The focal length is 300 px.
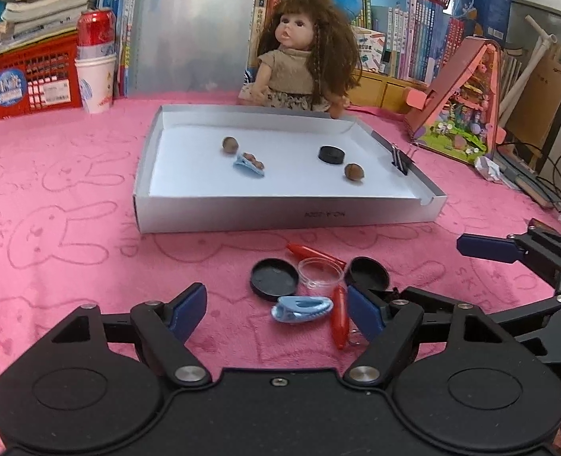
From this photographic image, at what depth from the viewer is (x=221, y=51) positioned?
47.7cm

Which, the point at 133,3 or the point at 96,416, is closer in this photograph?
the point at 96,416

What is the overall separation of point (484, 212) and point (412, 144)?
208 millimetres

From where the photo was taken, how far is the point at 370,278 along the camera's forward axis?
21.3cm

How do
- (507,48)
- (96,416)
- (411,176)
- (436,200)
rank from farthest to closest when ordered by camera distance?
1. (507,48)
2. (411,176)
3. (436,200)
4. (96,416)

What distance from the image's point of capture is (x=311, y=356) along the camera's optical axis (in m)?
0.16

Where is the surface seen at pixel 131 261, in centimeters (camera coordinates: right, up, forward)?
(-10.6, -2.5, 19.3)

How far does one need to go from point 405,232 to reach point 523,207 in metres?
0.34

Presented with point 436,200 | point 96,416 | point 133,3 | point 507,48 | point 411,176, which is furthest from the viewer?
point 507,48

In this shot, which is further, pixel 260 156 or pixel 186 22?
pixel 186 22

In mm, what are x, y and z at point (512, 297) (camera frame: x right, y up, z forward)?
(232, -72, 224)

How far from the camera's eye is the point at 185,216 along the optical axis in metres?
0.21

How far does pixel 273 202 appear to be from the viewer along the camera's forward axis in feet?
0.74

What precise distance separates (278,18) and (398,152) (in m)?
0.30

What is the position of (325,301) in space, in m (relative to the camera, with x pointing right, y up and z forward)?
(0.028, -0.046, 0.181)

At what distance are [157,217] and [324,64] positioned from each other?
15.05 inches

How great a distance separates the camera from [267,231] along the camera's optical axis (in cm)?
24.1

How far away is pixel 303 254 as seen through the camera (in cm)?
22.0

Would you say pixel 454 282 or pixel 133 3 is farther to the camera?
pixel 133 3

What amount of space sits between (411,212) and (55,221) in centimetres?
33.5

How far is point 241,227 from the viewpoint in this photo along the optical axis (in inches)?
9.18

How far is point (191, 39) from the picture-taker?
44.9 centimetres

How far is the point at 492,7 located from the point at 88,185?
0.97m
